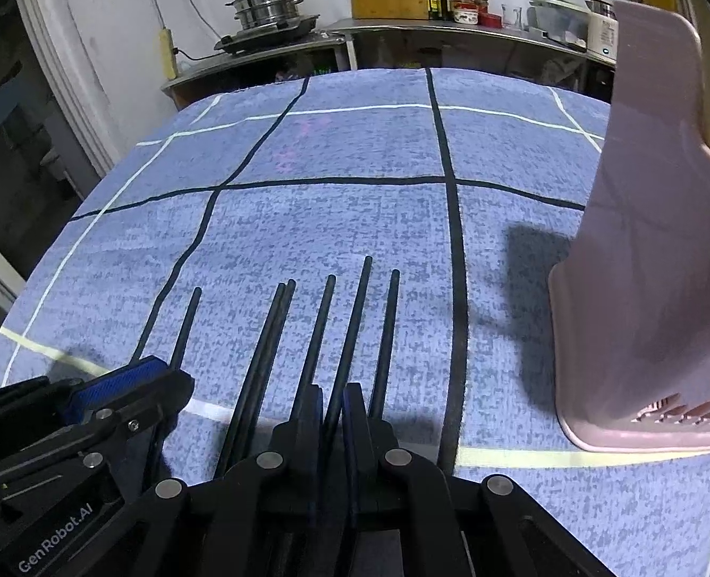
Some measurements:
Input: Along the viewing direction, how far away is point [120, 409]?
(A) 9.6 centimeters
(B) 19.8 centimeters
Output: (A)
Input: How far apart, point to point, are point [93, 463] and point [137, 178]?
(A) 20.1 centimeters
(B) 32.9 centimeters
Output: (B)
Input: Depth difference? point [137, 178] vs. point [436, 309].
(A) 31.3 centimeters
(B) 14.5 centimeters
(C) 21.3 centimeters
Output: (B)
Input: Quick one: depth of point [93, 463]?
(A) 3.6 centimeters
(B) 6.0 centimeters
Output: (B)
Input: i need the depth for point [186, 64]
(A) 101.5 centimeters
(B) 152.7 centimeters
Output: (A)
Input: At what distance from the camera does point [399, 500] appear?
(A) 6.5 centimeters
(B) 3.2 centimeters
Output: (A)
Input: Based on this photo, what's the distance between point [399, 500] and point [120, 409]?
(A) 10.6 centimeters
(B) 7.0 centimeters
Output: (A)
Input: Say the depth of point [594, 402].
(A) 15.8 centimeters
(B) 8.9 centimeters
Output: (B)
